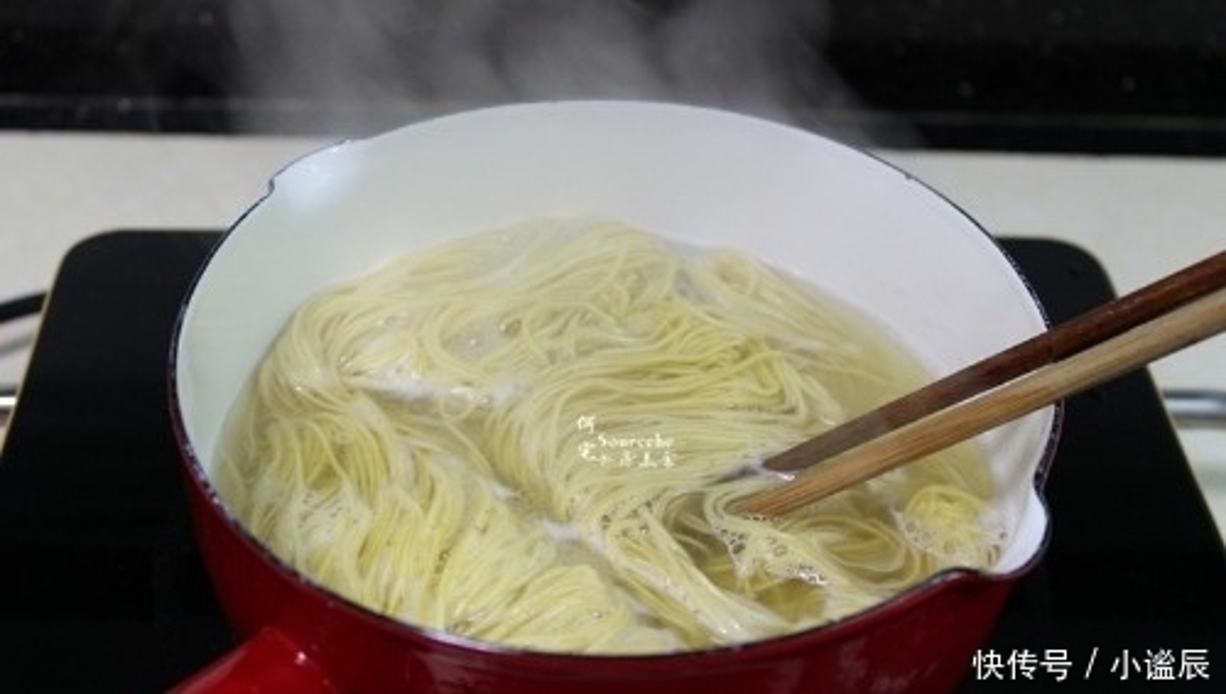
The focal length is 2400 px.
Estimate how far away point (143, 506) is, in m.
0.64
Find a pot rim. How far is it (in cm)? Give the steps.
Pixel: (668, 660)
Edge pixels: (175, 418), (1050, 535)
Size in pixels = sqrt((1050 - 175)**2 + (535 - 418)**2) = 883 px
Physical size ~ 18.5 cm
Depth = focal length * physical size / size in pixels = 2400 * 18.5 / 883 = 50.3 cm
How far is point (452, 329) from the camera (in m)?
0.67
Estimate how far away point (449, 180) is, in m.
0.68
